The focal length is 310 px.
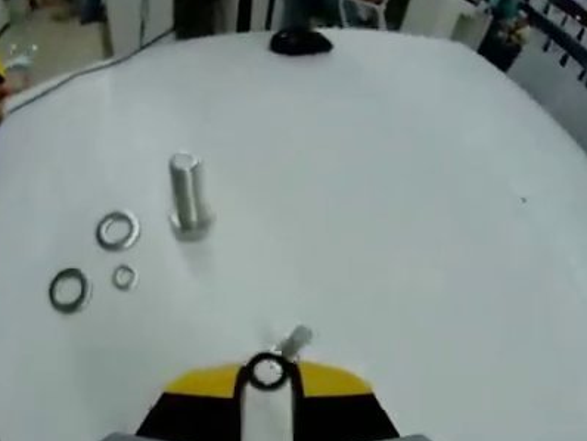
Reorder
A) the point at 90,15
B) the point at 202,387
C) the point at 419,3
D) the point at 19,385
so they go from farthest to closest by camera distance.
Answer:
1. the point at 90,15
2. the point at 419,3
3. the point at 19,385
4. the point at 202,387

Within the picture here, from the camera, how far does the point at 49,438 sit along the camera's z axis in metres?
0.11

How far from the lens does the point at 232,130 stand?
1.002 feet

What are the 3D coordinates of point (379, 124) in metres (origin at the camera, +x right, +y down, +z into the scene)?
(0.107, -0.116, 0.359)

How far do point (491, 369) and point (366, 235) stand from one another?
0.16 meters

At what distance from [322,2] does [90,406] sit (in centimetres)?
208.5

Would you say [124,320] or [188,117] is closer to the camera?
[124,320]

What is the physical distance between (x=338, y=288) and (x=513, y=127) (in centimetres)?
52.8

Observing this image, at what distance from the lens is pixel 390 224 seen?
0.27 m

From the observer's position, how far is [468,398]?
0.600ft

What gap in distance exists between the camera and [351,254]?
0.24 metres

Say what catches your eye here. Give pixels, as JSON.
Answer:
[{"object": "small washer", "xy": [267, 373]}]

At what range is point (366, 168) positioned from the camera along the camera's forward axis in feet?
1.00

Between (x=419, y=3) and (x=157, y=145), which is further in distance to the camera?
(x=419, y=3)

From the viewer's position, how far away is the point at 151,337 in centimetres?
17.5

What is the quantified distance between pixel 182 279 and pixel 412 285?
174 mm

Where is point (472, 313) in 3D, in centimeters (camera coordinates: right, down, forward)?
(15.5, 7.6, 22.8)

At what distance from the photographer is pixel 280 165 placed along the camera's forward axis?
285mm
